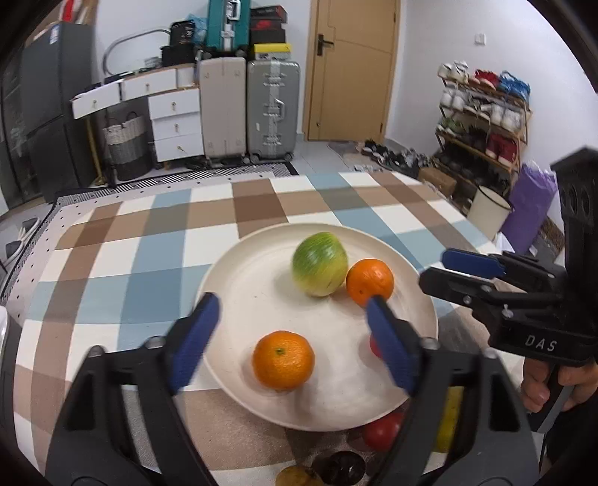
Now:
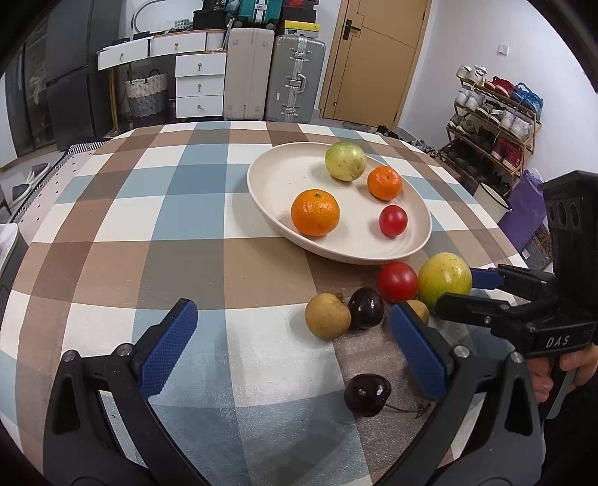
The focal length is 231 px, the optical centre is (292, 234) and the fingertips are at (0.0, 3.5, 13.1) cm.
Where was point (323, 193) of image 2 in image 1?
[290, 340]
